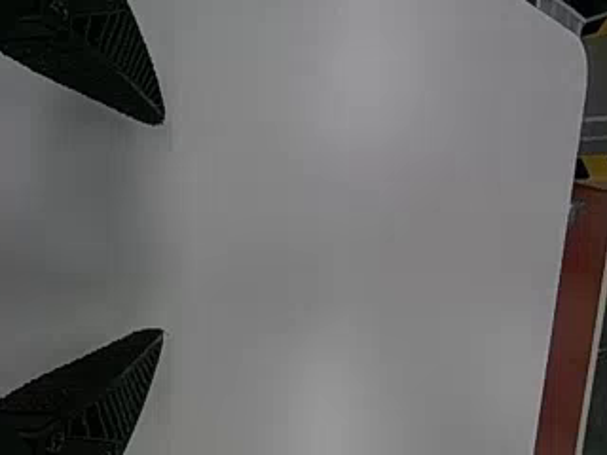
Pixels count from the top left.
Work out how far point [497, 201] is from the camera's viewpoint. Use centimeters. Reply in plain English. Along the camera's viewing axis, point [497, 201] is 33.5 centimetres out.
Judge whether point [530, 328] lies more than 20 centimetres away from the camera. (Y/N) Y
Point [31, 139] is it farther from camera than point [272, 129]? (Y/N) N
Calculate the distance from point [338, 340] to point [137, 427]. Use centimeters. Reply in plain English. Measured in 3D, the distance from point [338, 340] to point [137, 427] is 12.2 centimetres.
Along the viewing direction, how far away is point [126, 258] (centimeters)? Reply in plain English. The distance from the camera to point [126, 258] is 19.3 centimetres.
